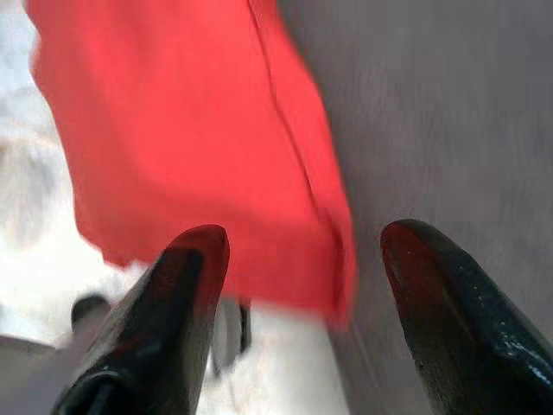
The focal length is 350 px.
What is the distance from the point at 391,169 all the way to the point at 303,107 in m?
0.06

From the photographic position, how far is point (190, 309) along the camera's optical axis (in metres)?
0.07

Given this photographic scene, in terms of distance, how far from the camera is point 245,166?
18.6 cm

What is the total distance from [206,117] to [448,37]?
14.5 centimetres

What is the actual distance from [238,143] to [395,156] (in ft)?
0.29

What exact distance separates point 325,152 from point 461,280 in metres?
0.13

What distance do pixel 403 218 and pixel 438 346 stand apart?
0.13 meters

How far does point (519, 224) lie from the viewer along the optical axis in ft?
0.61

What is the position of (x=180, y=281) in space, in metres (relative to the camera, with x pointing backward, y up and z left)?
(-0.067, -0.015, 0.018)

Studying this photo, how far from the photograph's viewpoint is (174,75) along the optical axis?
0.20 m

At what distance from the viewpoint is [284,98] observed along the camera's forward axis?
0.617 feet

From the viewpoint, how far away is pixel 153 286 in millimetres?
67

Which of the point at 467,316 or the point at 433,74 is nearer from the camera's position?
the point at 467,316

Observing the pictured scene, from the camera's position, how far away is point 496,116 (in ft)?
0.63

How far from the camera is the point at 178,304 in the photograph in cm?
6.3

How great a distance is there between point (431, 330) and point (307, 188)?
11.7 cm

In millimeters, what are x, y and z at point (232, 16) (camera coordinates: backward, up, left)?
(-189, 100, 23)

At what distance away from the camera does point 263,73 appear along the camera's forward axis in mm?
190

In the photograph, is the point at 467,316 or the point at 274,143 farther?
the point at 274,143

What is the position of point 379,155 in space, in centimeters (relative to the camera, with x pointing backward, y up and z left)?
(-19.8, 2.7, -5.9)
